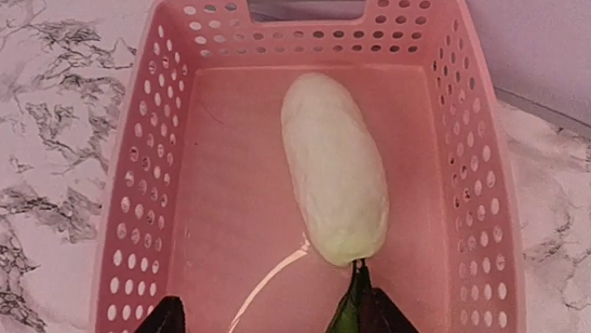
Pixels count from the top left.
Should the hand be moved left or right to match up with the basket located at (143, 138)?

Confirmed: left.

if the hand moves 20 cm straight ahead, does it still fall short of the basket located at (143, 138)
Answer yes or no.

no

